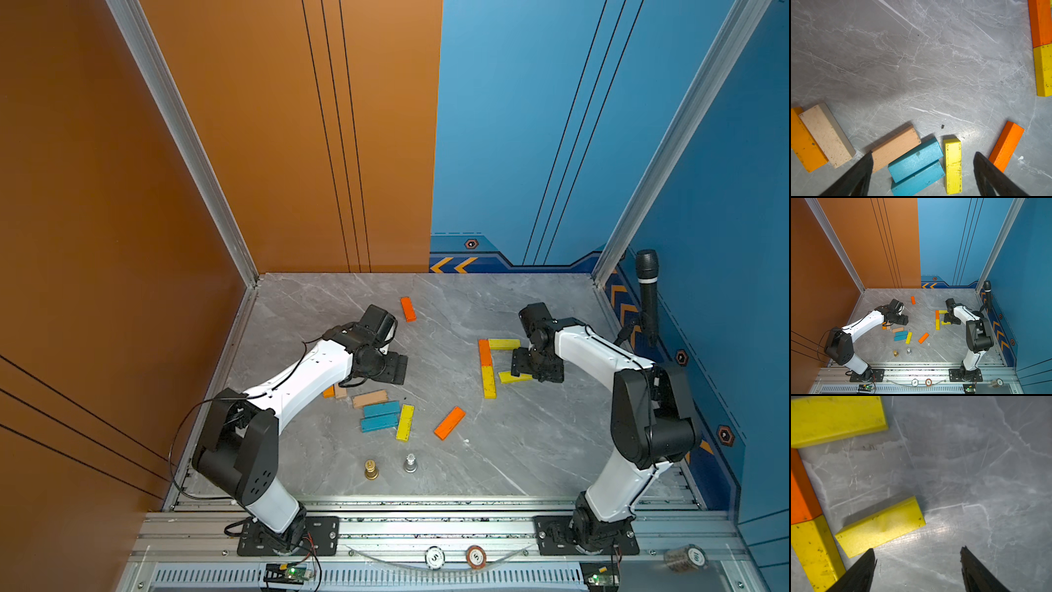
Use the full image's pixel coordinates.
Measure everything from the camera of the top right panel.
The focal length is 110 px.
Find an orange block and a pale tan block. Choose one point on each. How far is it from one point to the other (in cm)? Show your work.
Orange block: pixel (799, 139), depth ≈ 15.4 cm
Pale tan block: pixel (827, 135), depth ≈ 15.8 cm
Gap across the image ≈ 3.5 cm
Depth gap = 15.8 - 15.4 = 0.4 cm
Total distance = √(gap across the image² + depth gap²) = √(3.5² + 0.4²) = 3.5 cm
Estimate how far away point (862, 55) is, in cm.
17.1
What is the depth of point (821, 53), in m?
0.163
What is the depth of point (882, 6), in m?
0.171
